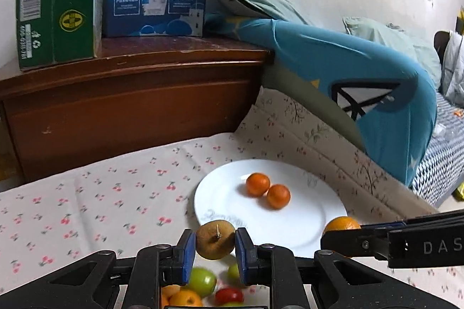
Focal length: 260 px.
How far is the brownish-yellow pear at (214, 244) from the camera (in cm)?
15.6
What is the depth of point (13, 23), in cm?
49.1
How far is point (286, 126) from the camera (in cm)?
43.4
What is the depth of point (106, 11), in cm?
51.1
